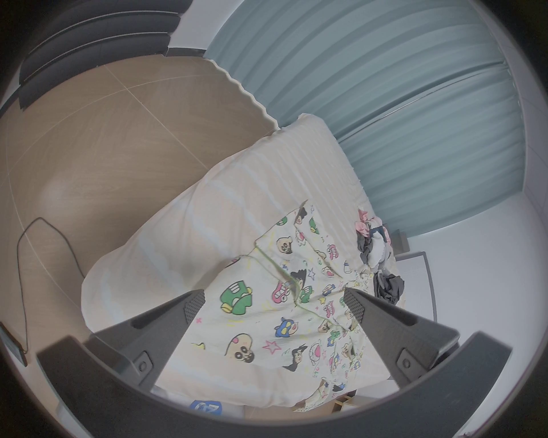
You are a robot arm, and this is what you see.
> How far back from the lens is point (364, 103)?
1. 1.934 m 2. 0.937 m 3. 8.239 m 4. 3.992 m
2
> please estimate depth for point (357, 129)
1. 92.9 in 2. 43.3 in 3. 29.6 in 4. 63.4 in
2
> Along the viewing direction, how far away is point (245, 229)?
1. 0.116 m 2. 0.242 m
2
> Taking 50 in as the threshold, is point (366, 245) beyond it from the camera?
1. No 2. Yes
1
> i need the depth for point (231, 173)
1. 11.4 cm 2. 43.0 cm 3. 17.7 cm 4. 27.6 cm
4
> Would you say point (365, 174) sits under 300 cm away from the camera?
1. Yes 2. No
1
